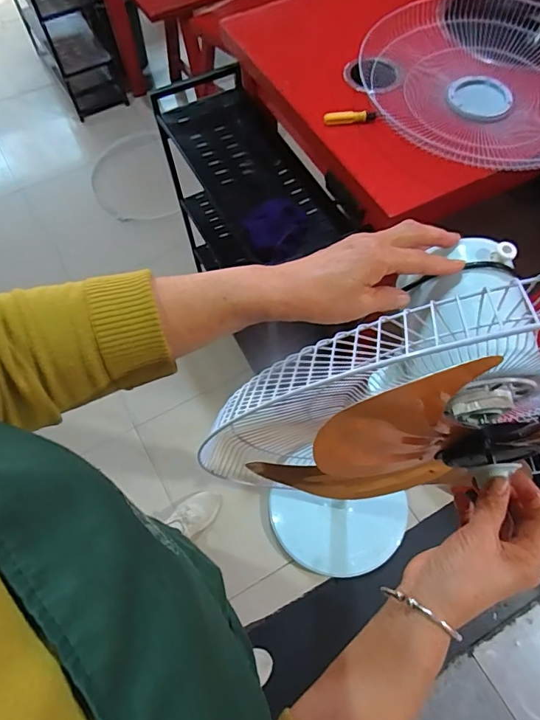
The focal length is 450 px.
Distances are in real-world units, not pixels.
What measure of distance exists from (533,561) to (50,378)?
0.373 meters

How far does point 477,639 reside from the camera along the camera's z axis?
1.090 meters

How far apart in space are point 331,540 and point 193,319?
3.267ft

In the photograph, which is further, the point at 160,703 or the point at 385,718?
the point at 385,718

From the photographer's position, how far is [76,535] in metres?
0.215

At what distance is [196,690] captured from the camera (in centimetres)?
20.1

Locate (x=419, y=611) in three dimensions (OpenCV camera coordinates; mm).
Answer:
(108, 182, 308)

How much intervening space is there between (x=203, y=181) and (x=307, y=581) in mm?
1012

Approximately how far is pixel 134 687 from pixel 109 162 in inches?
80.59

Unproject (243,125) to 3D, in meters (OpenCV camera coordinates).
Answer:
(-0.060, -0.537, 1.118)

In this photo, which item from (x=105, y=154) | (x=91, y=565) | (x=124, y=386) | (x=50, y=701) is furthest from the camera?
(x=105, y=154)

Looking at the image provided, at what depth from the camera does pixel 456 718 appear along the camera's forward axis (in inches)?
39.15

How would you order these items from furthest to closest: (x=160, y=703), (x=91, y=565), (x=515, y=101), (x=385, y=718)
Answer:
(x=515, y=101) > (x=385, y=718) > (x=91, y=565) > (x=160, y=703)

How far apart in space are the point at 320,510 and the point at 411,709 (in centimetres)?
95.1

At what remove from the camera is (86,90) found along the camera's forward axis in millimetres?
1974

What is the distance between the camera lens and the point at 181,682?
0.197 m

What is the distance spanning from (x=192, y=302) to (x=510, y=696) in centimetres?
124.1

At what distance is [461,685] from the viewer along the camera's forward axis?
1.039 meters

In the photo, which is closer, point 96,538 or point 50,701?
point 50,701

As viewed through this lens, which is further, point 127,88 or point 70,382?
point 127,88

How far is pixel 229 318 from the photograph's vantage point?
13.57 inches

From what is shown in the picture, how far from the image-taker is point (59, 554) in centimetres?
20.4

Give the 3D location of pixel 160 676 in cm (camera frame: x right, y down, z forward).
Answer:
(-4.9, 14.3, 19.2)
